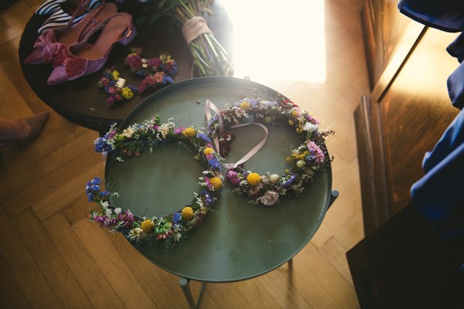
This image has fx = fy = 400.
When the point at x=53, y=174 and the pink satin ribbon at x=222, y=128 are compared by camera distance, the farther is the point at x=53, y=174.
The camera sees the high heel shoe at x=92, y=52 at a depth of 943 mm.
A string stretched from the high heel shoe at x=92, y=52 to the pink satin ribbon at x=222, y=128 would measure 396 mm.
The segment joining the floral flower crown at x=135, y=148 and the point at x=261, y=138 has a length of 250 mm.
